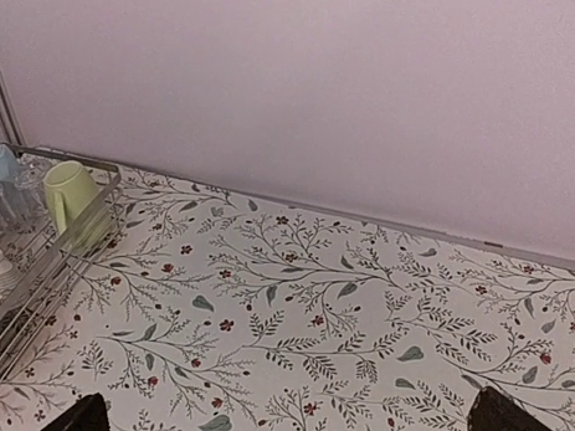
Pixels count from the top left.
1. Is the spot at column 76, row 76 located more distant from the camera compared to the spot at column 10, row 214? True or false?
true
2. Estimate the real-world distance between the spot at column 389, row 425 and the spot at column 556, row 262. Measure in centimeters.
36.4 centimetres
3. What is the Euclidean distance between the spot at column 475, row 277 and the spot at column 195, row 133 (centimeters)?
Close to 46.7 centimetres.
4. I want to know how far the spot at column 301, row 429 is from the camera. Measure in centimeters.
Estimated at 39.0 centimetres.
